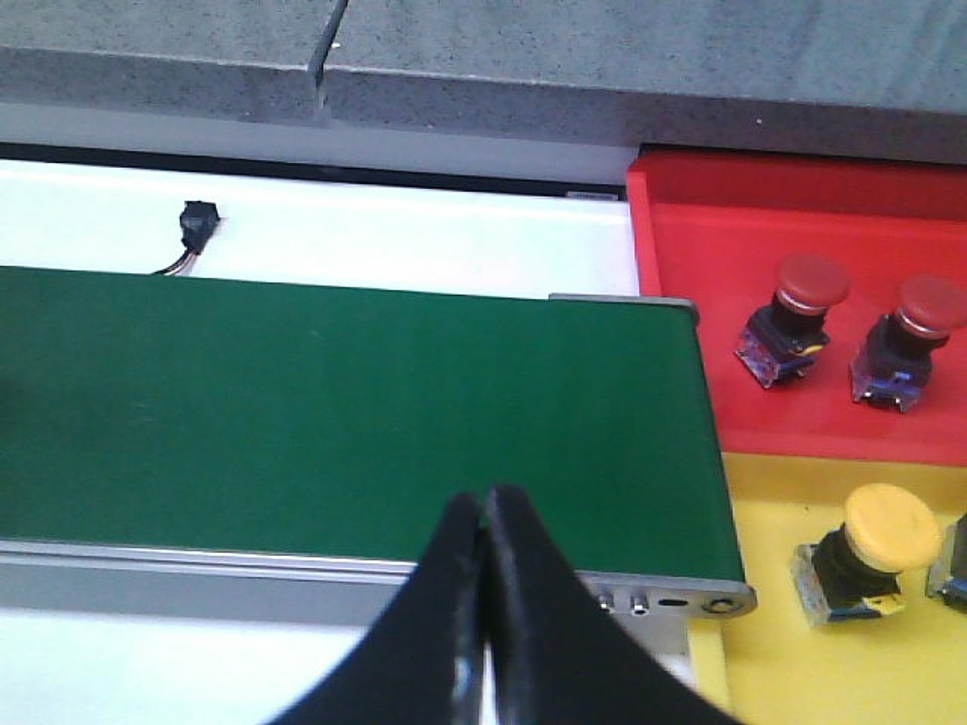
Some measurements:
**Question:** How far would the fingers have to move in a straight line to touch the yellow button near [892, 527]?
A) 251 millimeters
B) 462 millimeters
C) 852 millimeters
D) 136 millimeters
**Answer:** A) 251 millimeters

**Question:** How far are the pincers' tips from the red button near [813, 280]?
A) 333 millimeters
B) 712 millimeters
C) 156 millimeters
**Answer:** A) 333 millimeters

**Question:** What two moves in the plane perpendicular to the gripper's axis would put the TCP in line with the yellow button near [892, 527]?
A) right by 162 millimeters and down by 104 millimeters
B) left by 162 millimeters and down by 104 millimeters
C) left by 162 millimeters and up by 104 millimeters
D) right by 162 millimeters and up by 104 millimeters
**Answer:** A) right by 162 millimeters and down by 104 millimeters

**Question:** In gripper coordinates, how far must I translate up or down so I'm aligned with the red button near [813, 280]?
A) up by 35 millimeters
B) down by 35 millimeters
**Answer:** B) down by 35 millimeters

